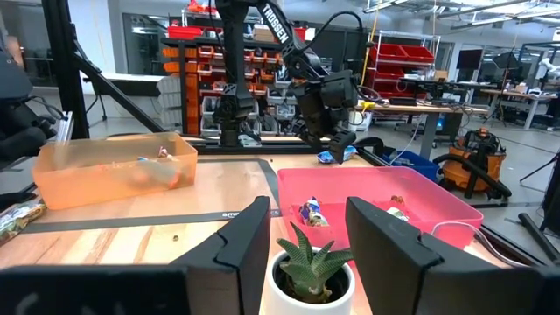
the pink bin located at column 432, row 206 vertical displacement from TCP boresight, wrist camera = down: 18.9cm
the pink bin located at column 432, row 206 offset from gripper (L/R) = right: 24.7cm
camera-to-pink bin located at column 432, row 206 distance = 47.9cm
